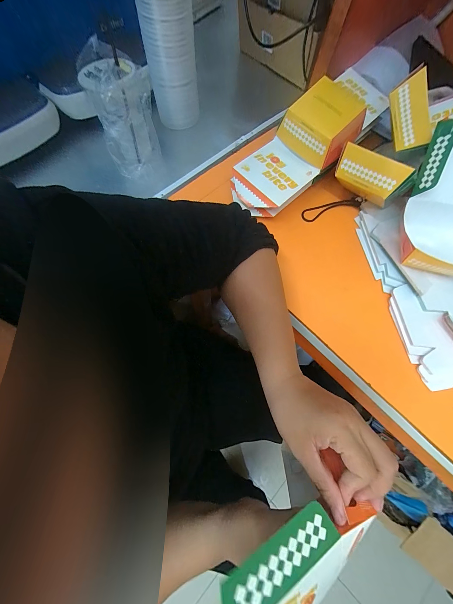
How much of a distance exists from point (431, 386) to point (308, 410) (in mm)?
243

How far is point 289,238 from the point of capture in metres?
0.409

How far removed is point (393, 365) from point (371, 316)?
0.259 ft

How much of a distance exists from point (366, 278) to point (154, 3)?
52.8 cm

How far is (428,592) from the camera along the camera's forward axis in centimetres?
85.2

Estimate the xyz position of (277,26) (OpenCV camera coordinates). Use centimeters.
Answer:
(11.3, -61.3, 51.3)

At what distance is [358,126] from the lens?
383mm

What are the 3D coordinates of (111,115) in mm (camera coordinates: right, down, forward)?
(-187, -303, 376)

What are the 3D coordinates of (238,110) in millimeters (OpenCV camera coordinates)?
(41, -641, 770)

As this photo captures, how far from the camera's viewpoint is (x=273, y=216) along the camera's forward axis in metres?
0.408

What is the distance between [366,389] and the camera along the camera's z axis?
337 millimetres

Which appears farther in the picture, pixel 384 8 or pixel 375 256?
pixel 384 8

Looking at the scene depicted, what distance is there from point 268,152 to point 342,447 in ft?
1.480

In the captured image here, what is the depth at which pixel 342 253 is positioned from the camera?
1.371 ft

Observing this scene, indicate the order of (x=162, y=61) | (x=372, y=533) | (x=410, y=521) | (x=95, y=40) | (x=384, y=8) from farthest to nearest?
1. (x=372, y=533)
2. (x=410, y=521)
3. (x=384, y=8)
4. (x=162, y=61)
5. (x=95, y=40)

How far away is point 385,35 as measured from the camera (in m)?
0.535

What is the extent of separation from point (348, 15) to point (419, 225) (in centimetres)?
39.3

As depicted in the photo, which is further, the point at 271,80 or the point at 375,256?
the point at 271,80

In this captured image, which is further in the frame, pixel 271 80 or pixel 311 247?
pixel 271 80

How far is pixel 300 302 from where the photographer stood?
0.377m

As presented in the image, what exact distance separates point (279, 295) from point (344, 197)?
0.293m

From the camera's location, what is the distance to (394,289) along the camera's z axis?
0.383 meters

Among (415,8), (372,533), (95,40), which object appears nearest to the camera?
(95,40)
